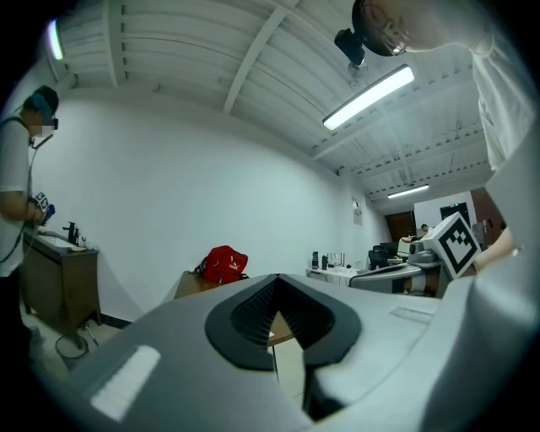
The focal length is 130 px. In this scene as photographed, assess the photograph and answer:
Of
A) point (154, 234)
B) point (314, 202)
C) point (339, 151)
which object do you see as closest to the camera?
point (154, 234)

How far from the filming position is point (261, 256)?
1405mm

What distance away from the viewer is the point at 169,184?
3.302ft

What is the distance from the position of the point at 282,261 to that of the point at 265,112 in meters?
2.090

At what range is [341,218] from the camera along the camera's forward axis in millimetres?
2467

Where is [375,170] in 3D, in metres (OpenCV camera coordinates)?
(2.529, -1.095, 2.522)

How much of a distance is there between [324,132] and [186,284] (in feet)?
8.667

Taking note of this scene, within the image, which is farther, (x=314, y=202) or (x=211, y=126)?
(x=314, y=202)

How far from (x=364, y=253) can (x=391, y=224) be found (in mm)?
4208

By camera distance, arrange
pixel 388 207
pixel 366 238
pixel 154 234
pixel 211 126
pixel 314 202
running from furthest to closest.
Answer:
1. pixel 388 207
2. pixel 366 238
3. pixel 314 202
4. pixel 211 126
5. pixel 154 234

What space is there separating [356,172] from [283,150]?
2.197 m

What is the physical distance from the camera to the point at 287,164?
1.859 metres

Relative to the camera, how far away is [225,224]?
1254mm

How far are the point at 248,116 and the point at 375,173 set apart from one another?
3.057m

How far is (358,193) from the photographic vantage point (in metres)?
2.729

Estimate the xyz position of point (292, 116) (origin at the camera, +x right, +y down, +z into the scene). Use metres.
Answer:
(0.297, -1.478, 1.615)

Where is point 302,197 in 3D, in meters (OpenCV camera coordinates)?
(0.460, -0.271, 1.911)

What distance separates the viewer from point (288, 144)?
1.972m

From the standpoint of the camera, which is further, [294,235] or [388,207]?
[388,207]

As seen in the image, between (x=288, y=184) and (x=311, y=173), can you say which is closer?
(x=288, y=184)

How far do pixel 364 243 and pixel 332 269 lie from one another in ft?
5.255

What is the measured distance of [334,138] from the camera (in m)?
1.851

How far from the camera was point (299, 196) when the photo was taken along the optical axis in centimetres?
188.6
